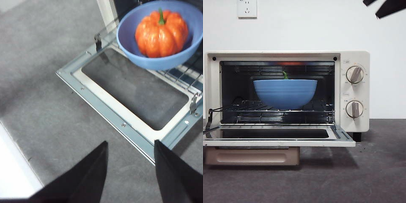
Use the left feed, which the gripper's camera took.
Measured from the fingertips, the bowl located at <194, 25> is 24.3 cm away.
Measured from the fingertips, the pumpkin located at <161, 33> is 20.9 cm away.
